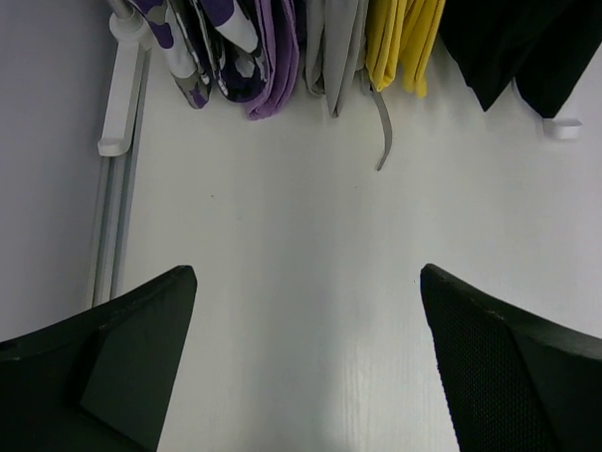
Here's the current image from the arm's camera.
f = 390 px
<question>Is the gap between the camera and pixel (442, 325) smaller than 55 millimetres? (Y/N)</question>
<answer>N</answer>
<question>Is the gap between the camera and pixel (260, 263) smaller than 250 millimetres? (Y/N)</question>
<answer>N</answer>
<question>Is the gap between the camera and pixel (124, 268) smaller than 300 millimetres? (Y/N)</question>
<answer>N</answer>
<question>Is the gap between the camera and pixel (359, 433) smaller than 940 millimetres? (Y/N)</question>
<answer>Y</answer>
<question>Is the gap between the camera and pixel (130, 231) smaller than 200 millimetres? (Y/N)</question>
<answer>N</answer>
